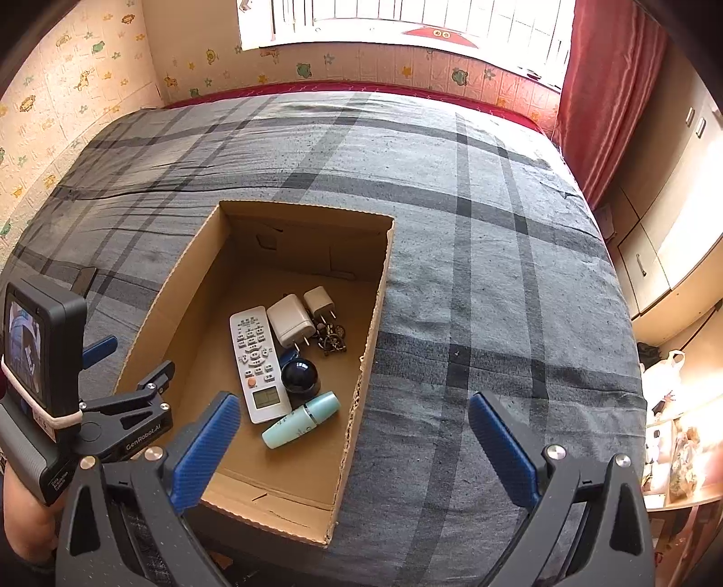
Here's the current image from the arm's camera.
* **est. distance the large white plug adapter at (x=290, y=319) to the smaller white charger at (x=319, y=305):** 0.038m
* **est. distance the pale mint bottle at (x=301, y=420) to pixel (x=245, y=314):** 0.143m
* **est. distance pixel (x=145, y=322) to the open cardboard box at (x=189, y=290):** 0.066m
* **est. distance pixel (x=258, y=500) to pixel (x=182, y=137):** 0.986m
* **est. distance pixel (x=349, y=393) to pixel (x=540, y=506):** 0.255m
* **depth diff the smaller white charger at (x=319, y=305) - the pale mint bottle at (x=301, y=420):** 0.065m
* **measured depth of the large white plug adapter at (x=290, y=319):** 0.303m
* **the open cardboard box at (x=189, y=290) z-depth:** 0.261m
